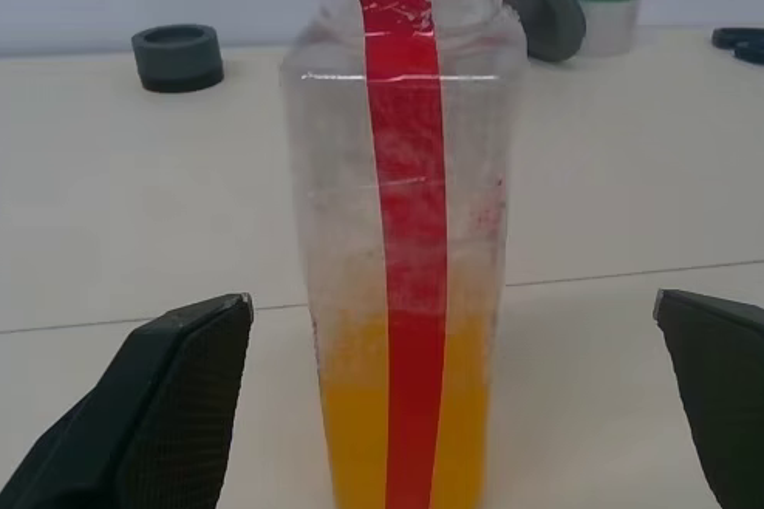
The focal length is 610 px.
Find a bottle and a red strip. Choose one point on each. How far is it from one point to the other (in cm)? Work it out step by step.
Bottle: at (401, 78), depth ≈ 10.3 cm
Red strip: at (401, 47), depth ≈ 10.4 cm
Difference in the image plane ≈ 0.6 cm
Depth difference = 10.4 - 10.3 = 0.1 cm
Total distance = sqrt(difference in the image plane^2 + depth difference^2) = sqrt(0.6^2 + 0.1^2) = 0.6 cm
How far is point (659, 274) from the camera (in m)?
0.266
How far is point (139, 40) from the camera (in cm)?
44.9
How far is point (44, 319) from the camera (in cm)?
24.1
